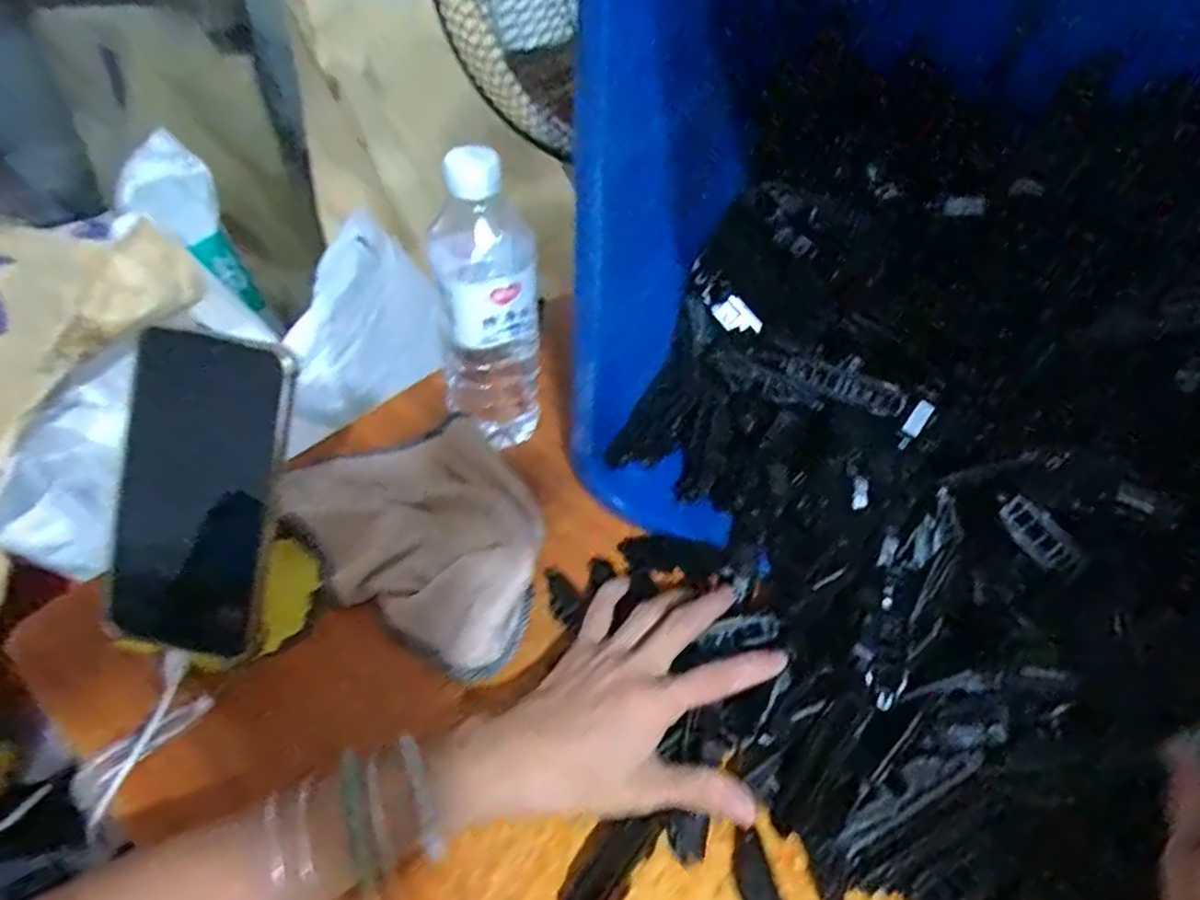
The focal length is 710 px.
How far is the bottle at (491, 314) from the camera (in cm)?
47.6
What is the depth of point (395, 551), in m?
0.441
